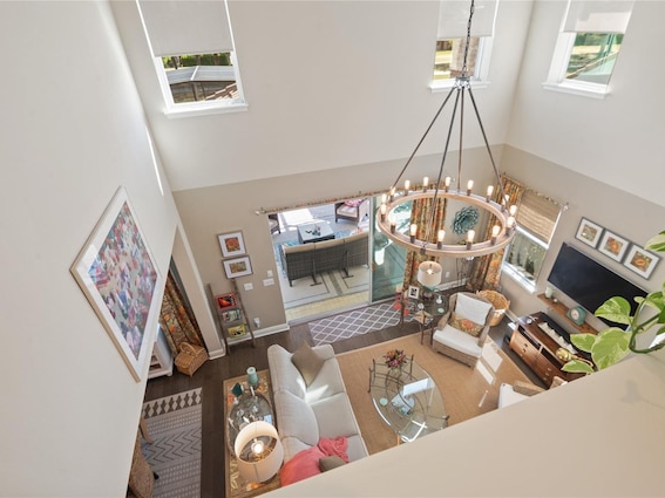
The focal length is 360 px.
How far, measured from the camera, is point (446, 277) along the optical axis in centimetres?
671

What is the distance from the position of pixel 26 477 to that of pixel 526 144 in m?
5.92

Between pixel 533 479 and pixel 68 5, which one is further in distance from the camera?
pixel 68 5

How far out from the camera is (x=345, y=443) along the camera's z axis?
3.93m

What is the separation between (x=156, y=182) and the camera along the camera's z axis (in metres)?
3.89

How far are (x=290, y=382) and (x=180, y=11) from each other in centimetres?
424

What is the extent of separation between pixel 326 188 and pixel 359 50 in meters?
1.75

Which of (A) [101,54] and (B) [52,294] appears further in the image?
(A) [101,54]

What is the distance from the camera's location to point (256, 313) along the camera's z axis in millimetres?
5889

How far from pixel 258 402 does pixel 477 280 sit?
4303mm

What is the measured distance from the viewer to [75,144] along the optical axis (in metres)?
2.17

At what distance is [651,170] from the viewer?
3680 mm

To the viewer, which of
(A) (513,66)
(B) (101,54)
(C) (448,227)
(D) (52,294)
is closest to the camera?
(D) (52,294)

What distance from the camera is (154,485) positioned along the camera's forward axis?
4208 mm

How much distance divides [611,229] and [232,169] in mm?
4657

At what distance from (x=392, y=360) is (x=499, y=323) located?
7.67 feet

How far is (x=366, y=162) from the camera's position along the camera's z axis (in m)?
5.08

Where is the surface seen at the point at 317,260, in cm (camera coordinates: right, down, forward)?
(-29, 23, 707)

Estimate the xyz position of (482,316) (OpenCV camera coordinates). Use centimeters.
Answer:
(227, 103, 541)

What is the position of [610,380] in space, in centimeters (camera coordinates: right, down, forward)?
(61, 29, 78)

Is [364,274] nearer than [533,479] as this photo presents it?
No

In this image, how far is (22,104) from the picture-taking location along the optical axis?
5.68 ft

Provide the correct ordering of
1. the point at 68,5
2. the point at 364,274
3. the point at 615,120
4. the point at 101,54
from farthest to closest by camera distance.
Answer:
the point at 364,274
the point at 615,120
the point at 101,54
the point at 68,5
